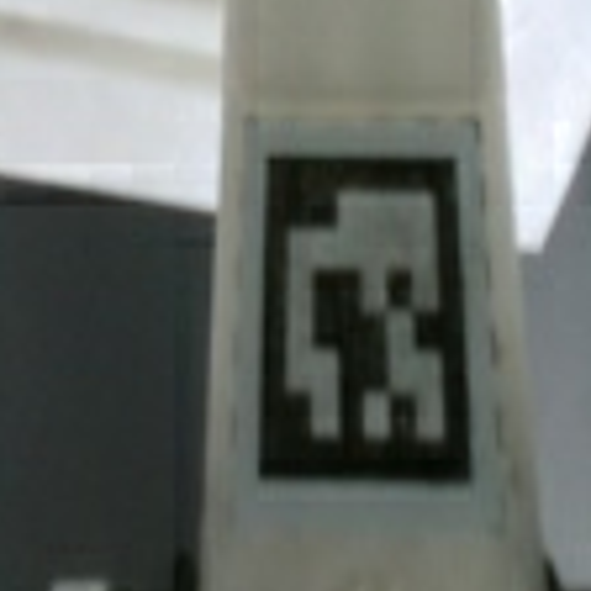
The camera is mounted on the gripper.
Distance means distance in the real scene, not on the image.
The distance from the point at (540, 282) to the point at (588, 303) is 15 mm.
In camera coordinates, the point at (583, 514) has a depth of 284 mm.
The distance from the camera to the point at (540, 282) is 218 mm.
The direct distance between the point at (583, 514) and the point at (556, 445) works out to 32 mm.
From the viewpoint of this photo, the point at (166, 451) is 275 mm away.
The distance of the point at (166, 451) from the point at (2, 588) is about 104 mm.
